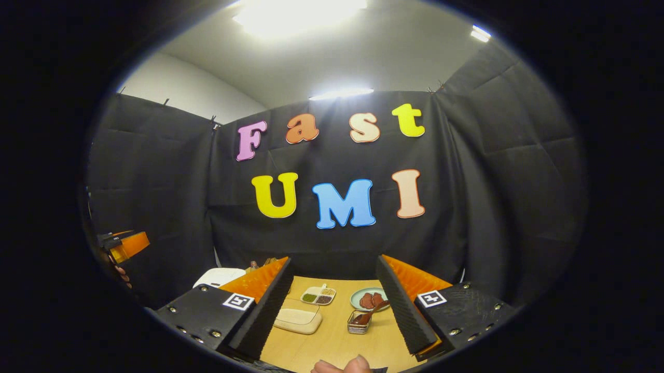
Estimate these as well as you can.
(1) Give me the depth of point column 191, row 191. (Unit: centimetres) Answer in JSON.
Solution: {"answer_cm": 88.1}
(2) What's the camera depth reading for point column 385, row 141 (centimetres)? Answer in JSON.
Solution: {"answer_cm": 92.9}
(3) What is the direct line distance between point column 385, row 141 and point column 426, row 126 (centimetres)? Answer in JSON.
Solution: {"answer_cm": 32.5}
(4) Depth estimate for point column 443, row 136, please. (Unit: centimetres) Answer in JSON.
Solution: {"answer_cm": 81.6}
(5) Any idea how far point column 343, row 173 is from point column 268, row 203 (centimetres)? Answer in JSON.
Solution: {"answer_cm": 50.9}
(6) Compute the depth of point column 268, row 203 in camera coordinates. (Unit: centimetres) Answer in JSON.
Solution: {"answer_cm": 98.7}
